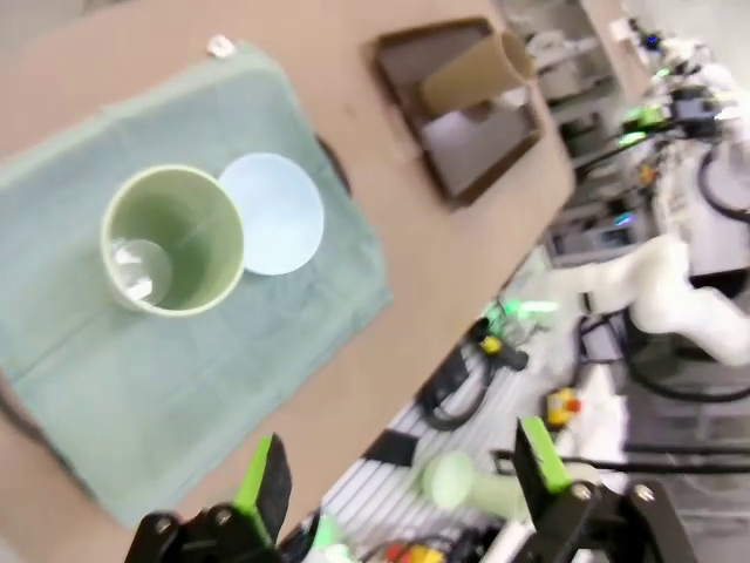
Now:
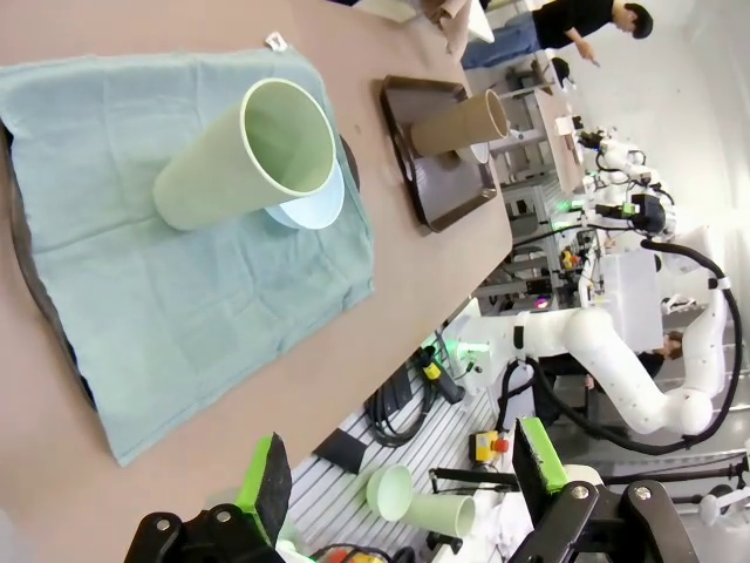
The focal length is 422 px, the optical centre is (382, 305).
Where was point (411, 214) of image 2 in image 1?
[433, 191]
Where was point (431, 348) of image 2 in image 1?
[485, 321]
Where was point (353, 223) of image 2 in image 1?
[350, 235]
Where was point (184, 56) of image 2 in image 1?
[105, 116]
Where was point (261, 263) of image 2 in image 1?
[244, 313]
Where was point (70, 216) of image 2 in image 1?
[32, 336]
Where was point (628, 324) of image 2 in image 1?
[713, 240]
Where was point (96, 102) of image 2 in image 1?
[24, 210]
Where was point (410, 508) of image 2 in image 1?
[471, 491]
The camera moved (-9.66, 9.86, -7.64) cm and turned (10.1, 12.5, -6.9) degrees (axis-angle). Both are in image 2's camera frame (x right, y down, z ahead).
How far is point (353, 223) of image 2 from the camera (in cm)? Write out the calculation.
Same point in image 1: (350, 235)
Lens distortion: small
With the camera's turn undone = (350, 235) rotated by (-10.1, -12.5, 6.9) degrees = (260, 300)
Disparity in x = 260 - 353 = -93 px
Pixels from centre = 260 - 382 = -122 px
Depth = (focal length * move right - pixels from centre * move ahead) / disparity = (422 * (-9.66) - (-122) * (-7.64)) / (-93) = (-4076.52 - 932.08) / (-93) = -5008.6 / (-93) = 53.9 cm
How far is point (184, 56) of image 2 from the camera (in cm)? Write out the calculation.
Same point in image 1: (105, 116)
Lens distortion: too large to triangulate
Depth by eye: about 35.2 cm
